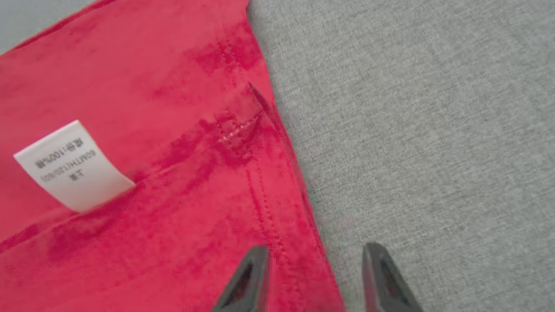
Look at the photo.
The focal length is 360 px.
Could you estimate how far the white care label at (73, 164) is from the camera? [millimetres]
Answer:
135 mm or so.
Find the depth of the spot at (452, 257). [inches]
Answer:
Its depth is about 4 in.
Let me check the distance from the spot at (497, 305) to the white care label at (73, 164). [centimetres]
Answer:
They're about 15 cm apart.
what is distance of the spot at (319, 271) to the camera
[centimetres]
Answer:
12 cm or so.
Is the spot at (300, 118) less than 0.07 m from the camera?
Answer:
Nope.
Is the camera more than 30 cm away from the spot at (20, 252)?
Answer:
Nope.
